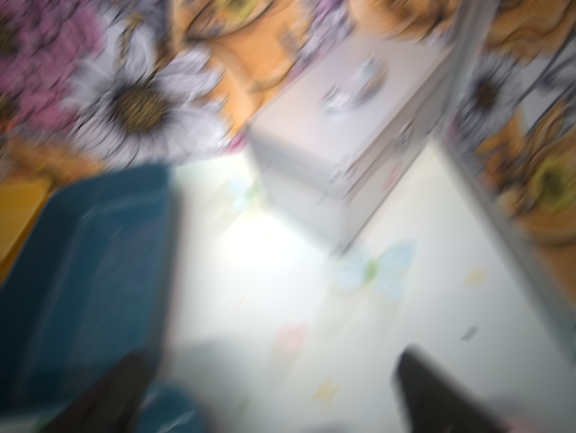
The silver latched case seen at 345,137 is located 239 mm from the end effector's fingertips.
